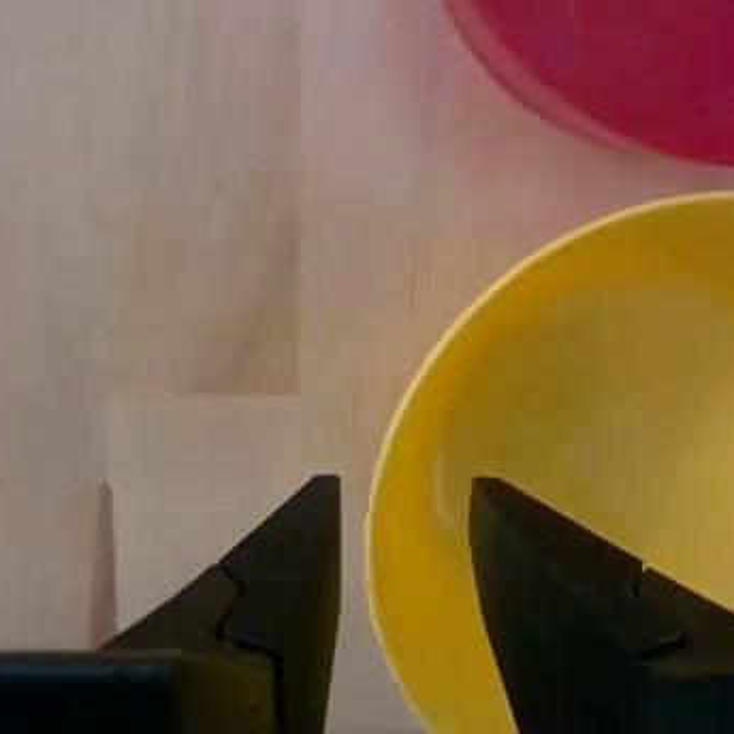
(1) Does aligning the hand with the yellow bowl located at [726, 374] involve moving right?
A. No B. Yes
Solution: B.
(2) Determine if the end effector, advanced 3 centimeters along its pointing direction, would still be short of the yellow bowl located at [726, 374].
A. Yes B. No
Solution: A.
